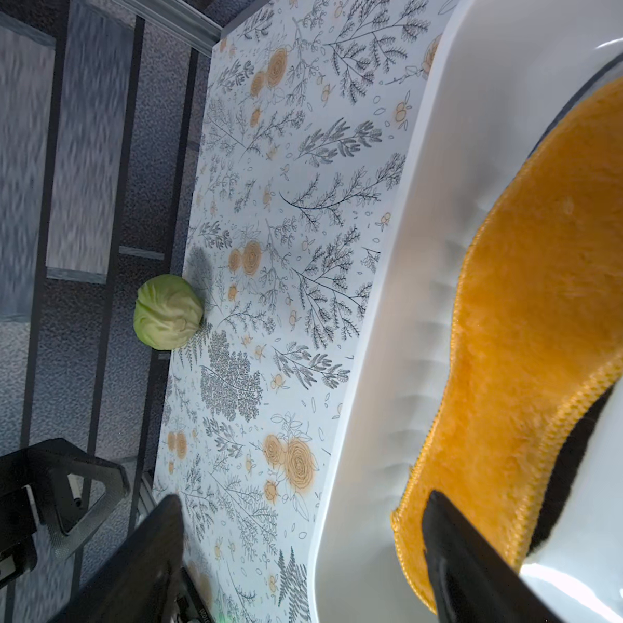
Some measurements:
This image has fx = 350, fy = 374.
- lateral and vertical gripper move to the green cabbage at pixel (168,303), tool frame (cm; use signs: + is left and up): [17.3, -10.4]
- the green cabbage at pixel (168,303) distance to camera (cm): 45.4
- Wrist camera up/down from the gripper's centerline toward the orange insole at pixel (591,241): up
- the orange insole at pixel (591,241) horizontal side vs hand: right
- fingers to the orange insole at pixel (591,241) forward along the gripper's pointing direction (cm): 7.9
